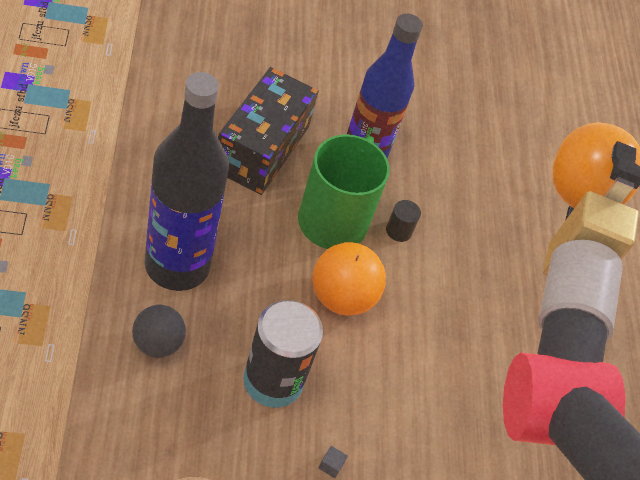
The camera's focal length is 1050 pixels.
Taking depth into account, the mug seen at (334, 206) and the block seen at (333, 461) are 0.29 metres apart.
Of point (360, 75) and the mug seen at (334, 206), the one with the larger depth is point (360, 75).
The range from the camera to the block seen at (333, 461) is 1.08 metres.
